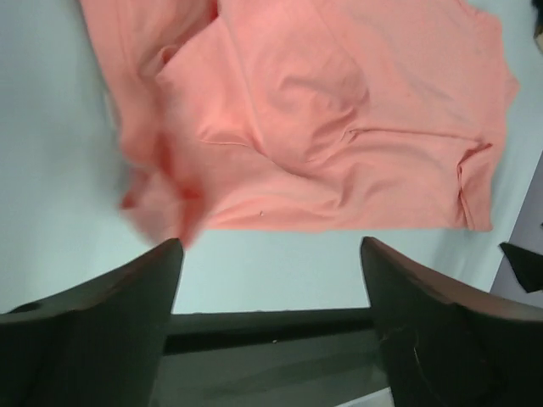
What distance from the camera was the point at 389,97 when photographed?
370 mm

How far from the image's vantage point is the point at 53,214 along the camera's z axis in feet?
0.706

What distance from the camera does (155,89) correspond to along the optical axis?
229 millimetres

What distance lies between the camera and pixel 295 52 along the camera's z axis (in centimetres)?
28.3

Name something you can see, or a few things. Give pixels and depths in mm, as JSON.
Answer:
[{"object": "shirt", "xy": [321, 110], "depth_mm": 315}]

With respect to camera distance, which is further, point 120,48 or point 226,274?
point 226,274

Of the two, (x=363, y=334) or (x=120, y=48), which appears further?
(x=363, y=334)

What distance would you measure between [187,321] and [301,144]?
0.193 metres

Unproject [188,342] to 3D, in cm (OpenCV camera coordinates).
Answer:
(-7.9, 12.6, 30.4)

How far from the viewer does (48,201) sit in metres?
0.212

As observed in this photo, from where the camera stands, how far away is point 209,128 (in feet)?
0.826

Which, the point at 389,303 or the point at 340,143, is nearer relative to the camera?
the point at 389,303

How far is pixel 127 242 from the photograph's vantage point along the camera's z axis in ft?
0.815

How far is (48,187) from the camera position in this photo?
0.688ft

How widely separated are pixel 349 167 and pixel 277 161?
0.323 ft

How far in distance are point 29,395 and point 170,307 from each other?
0.234 feet

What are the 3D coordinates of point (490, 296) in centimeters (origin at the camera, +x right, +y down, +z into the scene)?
(5.4, 2.2, 8.2)

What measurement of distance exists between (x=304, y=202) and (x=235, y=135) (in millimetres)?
106
